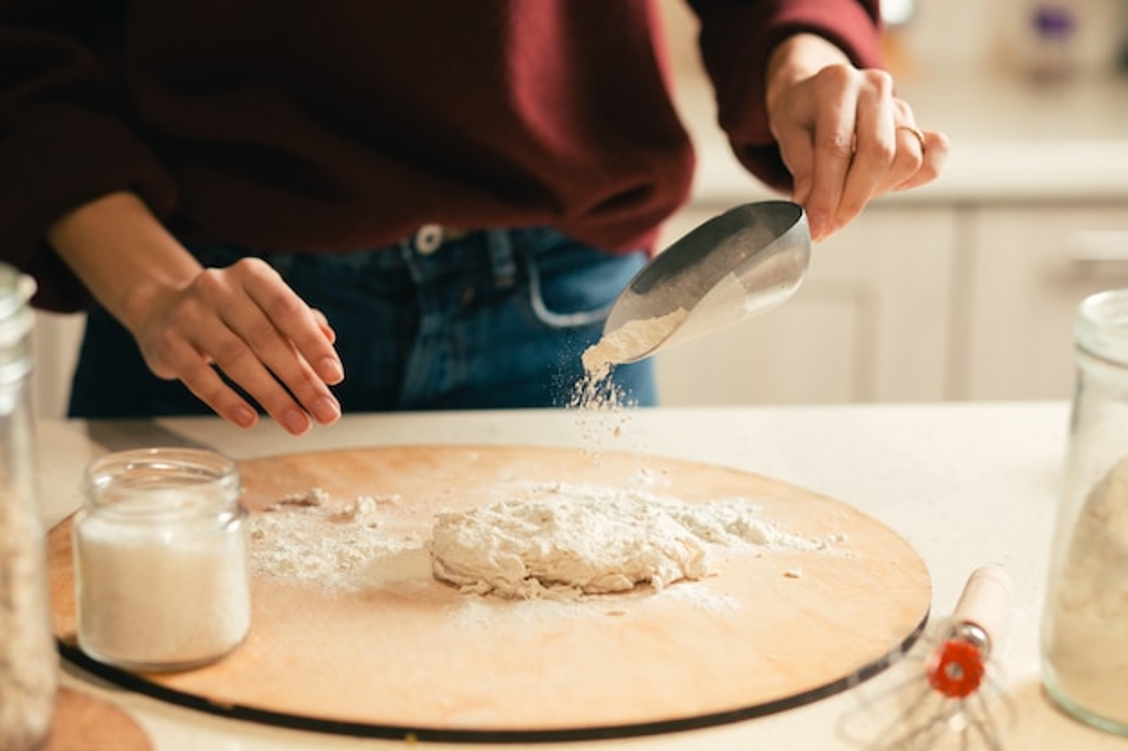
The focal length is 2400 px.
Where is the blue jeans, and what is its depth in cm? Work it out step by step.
Pixel: (415, 326)
Opposite edges: (80, 364), (609, 305)
Apparent span = √((609 − 80)² + (364 − 305)²) = 532 px
Real span ≈ 33.0 cm
Distance = focal length × real span ÷ apparent span = 2400 × 33.0 ÷ 532 = 148.9 cm
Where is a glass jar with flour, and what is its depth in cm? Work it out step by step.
Pixel: (161, 560)
Opposite edges: (159, 669), (164, 449)
Apparent span = √((164 − 159)² + (669 − 449)²) = 220 px
Real span ≈ 9.6 cm
Distance = focal length × real span ÷ apparent span = 2400 × 9.6 ÷ 220 = 104.7 cm
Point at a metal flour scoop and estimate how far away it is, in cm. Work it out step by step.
Pixel: (709, 281)
Opposite edges: (584, 357), (806, 222)
Apparent span = √((806 − 584)² + (357 − 222)²) = 260 px
Real span ≈ 13.7 cm
Distance = focal length × real span ÷ apparent span = 2400 × 13.7 ÷ 260 = 126.5 cm
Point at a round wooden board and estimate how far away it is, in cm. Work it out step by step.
Pixel: (546, 642)
Opposite edges: (56, 627), (928, 606)
Apparent span = √((928 − 56)² + (627 − 606)²) = 872 px
Real span ≈ 40.2 cm
Distance = focal length × real span ÷ apparent span = 2400 × 40.2 ÷ 872 = 110.6 cm
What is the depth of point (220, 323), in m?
1.209
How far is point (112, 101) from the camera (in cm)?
142.8
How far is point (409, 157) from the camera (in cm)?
143.3
